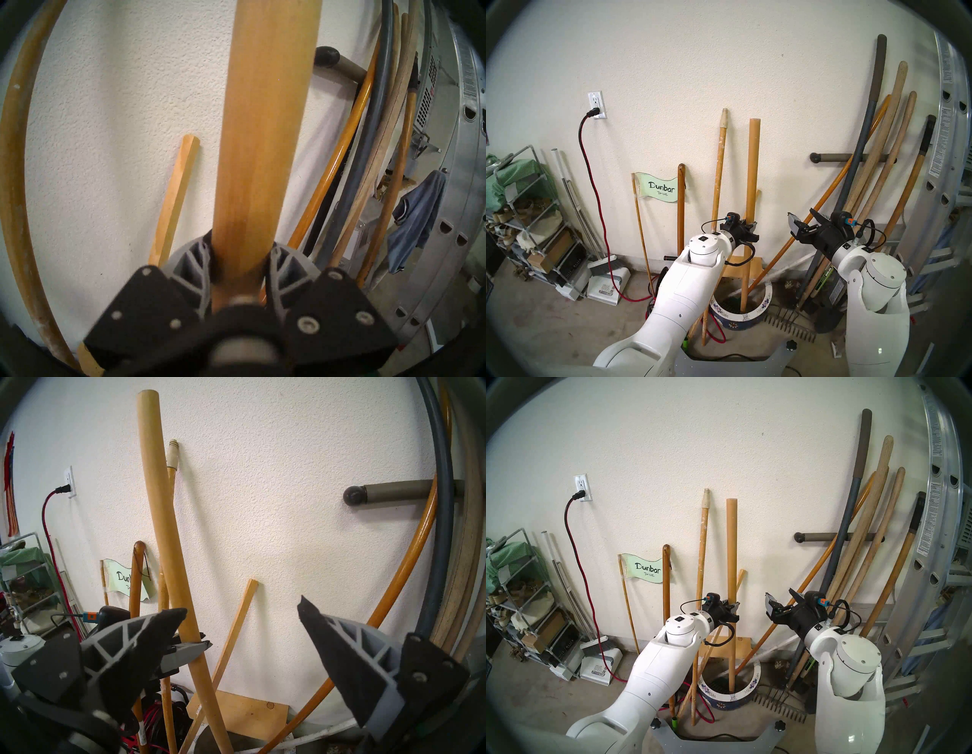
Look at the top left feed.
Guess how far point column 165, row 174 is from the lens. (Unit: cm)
around 28.4 cm
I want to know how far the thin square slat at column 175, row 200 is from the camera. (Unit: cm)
around 24.7 cm
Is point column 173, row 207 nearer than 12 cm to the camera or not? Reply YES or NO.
NO
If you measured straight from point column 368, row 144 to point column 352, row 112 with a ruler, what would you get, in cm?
around 7.8 cm
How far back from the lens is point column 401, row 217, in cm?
around 82.7 cm
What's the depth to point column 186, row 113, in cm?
around 25.8 cm
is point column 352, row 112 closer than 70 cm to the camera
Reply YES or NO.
YES
